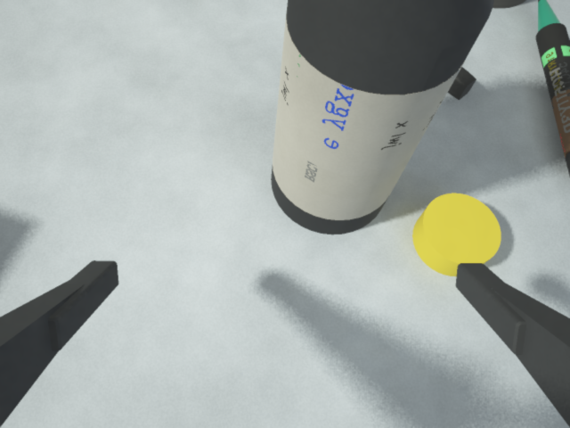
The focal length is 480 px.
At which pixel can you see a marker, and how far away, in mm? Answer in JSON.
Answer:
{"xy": [556, 69], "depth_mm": 250}

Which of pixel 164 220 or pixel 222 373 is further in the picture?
pixel 164 220

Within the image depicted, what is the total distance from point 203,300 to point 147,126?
0.299 feet

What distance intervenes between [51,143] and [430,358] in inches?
7.56

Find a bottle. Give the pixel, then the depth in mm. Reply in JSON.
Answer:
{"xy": [361, 100], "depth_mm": 132}

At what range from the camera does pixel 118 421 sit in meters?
0.172

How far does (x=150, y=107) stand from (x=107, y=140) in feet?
0.088

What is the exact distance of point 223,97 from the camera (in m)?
0.241

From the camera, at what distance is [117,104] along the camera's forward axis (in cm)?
23.4

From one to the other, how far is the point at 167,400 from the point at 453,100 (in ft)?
0.653

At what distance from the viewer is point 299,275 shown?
0.662ft

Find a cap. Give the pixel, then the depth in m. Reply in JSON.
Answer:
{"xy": [456, 233], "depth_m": 0.200}

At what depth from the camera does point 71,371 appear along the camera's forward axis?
0.178 meters

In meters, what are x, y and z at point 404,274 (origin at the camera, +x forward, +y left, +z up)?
(0.205, -0.052, -0.026)

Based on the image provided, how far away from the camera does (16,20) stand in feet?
0.831

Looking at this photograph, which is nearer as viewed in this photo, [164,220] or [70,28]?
[164,220]

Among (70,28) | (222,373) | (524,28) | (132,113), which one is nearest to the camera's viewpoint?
(222,373)

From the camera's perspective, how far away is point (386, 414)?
0.180m

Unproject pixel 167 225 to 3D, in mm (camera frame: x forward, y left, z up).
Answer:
(207, 51, -5)

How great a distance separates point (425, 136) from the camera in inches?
9.42
